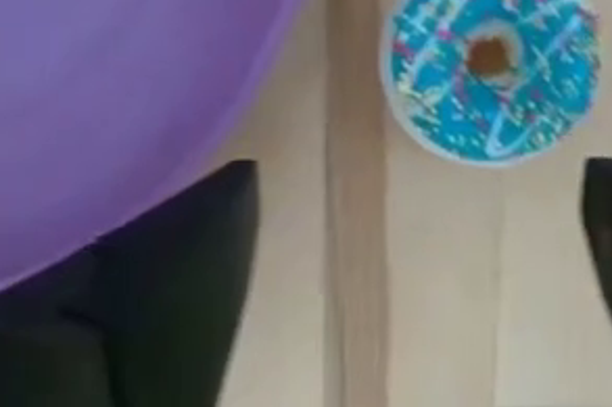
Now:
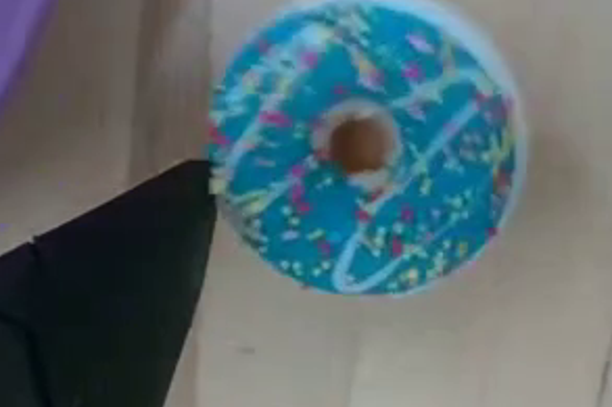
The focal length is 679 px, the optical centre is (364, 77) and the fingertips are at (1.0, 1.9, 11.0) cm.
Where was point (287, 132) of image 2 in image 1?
[451, 45]
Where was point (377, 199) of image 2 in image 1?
[511, 88]
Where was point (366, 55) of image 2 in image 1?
out of view
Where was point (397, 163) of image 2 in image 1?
[522, 64]
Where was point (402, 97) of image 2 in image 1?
[531, 14]
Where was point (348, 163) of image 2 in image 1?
[481, 71]
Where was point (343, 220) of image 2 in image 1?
[490, 104]
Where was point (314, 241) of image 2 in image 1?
[474, 119]
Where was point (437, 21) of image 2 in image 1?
out of view
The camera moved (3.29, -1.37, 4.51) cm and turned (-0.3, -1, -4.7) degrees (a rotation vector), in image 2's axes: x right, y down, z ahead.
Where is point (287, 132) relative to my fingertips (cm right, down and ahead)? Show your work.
Match in image 1: (451, 45)
Lens distortion: small
Without the rotation = (451, 45) rotated by (0.3, 1, 4.7) degrees = (466, 49)
Disparity in x = 466 − 287 = 179 px
Pixels from centre = 466 − 364 = 102 px
Depth = (focal length × move right − pixels from centre × move ahead) / disparity = (679 × 3.29 − 102 × 4.51) / 179 = (2233.91 − 460.02) / 179 = 1773.89 / 179 = 9.9 cm
Right of the camera = (x − centre x) × depth / focal length = (287 − 364) × 9.9 / 679 = -1.1 cm
Down from the camera = (y − centre y) × depth / focal length = (132 − 77) × 9.9 / 679 = 0.8 cm
From the fingertips = (right, down, depth) − fingertips = (-1.1, 0.8, 9.9) − (1.0, 1.9, 11.0) = (-2.1, -1.1, -1.1) cm
Would the fingertips close on that exact spot? maybe
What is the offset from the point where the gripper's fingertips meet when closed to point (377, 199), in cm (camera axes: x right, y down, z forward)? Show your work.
Match in image 1: (511, 88)
Lens distortion: small
Without the rotation = (511, 88) rotated by (0.3, 1, 4.7) degrees = (522, 97)
Disparity in x = 522 − 377 = 145 px
Pixels from centre = 522 − 364 = 158 px
Depth = (focal length × move right − pixels from centre × move ahead) / disparity = (679 × 3.29 − 158 × 4.51) / 145 = (2233.91 − 712.58) / 145 = 1521.33 / 145 = 10.5 cm
Right of the camera = (x − centre x) × depth / focal length = (377 − 364) × 10.5 / 679 = 0.2 cm
Down from the camera = (y − centre y) × depth / focal length = (199 − 77) × 10.5 / 679 = 1.9 cm
From the fingertips = (right, down, depth) − fingertips = (0.2, 1.9, 10.5) − (1.0, 1.9, 11.0) = (-0.8, 0.0, -0.5) cm
Would the fingertips close on that exact spot? yes
